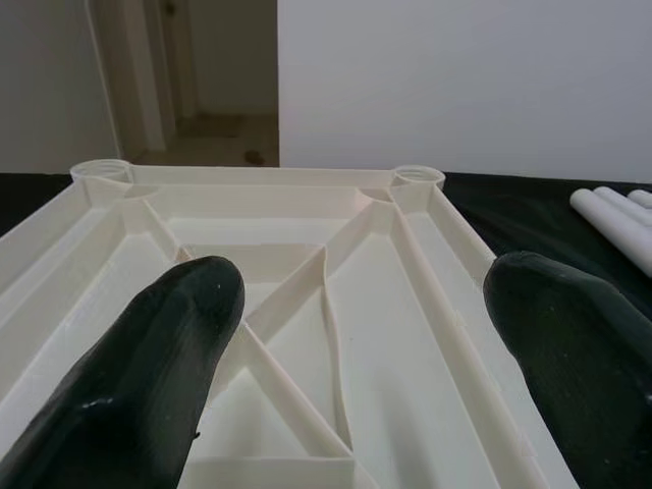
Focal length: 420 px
the spot at pixel 121,247 minus the spot at pixel 194,328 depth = 243 mm
the spot at pixel 587,296 depth estimate = 70 mm
viewer distance to the spot at pixel 281,451 = 178 mm
the spot at pixel 520,241 distance from viewpoint = 371 mm
